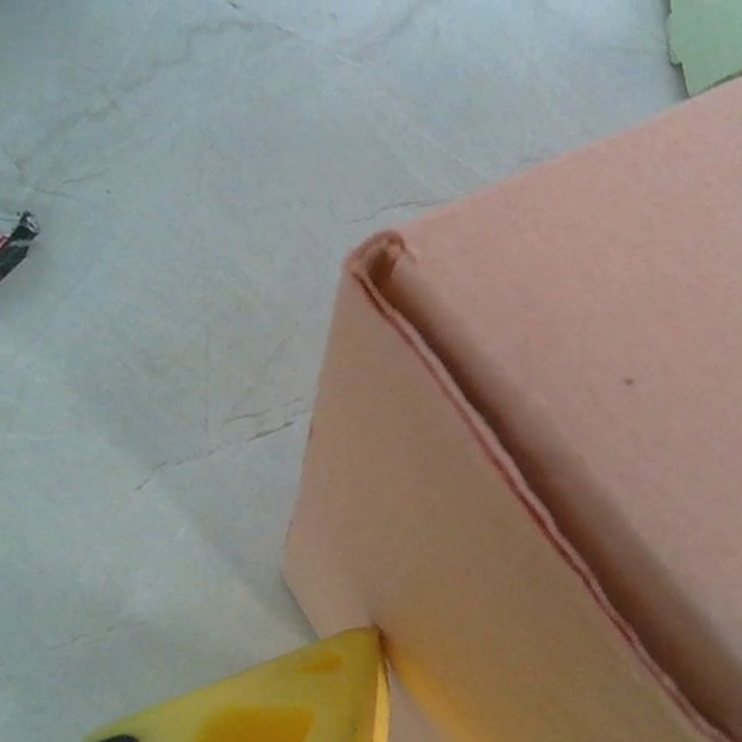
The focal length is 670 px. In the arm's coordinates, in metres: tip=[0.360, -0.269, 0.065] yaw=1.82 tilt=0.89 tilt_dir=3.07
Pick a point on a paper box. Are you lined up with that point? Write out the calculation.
Paper box: pixel (689, 342)
Spot straight below the gripper: (462, 666)
Error right in the picture ≈ -0.001 m
Error up in the picture ≈ 0.024 m
Picture right, in the arm's axes = (cos(yaw), sin(yaw)) = (cos(1.82), sin(1.82)) = (-0.247, 0.969)
Picture up, in the arm's axes = (-sin(yaw), cos(yaw)) = (-0.969, -0.247)
Move = error right · picture right + error up · picture up = -0.001 · (-0.247, 0.969) + 0.024 · (-0.969, -0.247) = (-0.023, -0.007) m
New position = tip + move = (0.360, -0.269) + (-0.023, -0.007) = (0.337, -0.276) m
Length of the move = √((-0.023)² + (-0.007)²) = 0.024 m
Lined up (within 0.02 m)? 0.024 ≥ 0.02, so no
